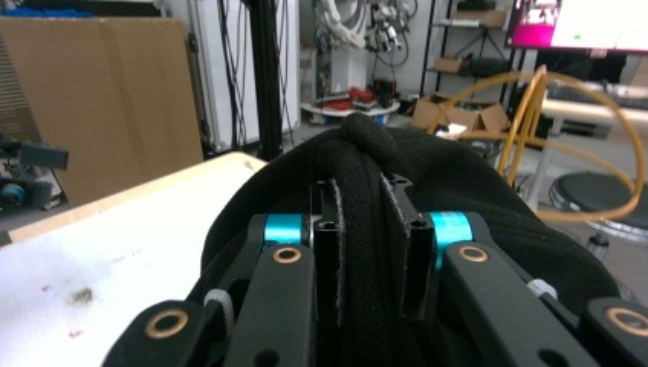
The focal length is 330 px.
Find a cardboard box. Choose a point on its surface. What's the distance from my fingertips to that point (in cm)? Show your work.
Where the fingertips would meet: pixel (350, 202), depth ≈ 11.2 cm
Cardboard box: pixel (486, 118), depth ≈ 237.3 cm
Forward = object depth - fingertip depth = 237.3 - 11.2 = 226.1 cm
Right of the fingertips ≈ 115.9 cm
Down from the fingertips ≈ -46.9 cm
Distance = √(forward² + right² + down²) = √(226.1² + 115.9² + (-46.9)²) = 258.4 cm
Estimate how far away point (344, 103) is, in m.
2.939
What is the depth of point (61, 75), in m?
1.454
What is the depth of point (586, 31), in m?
1.294
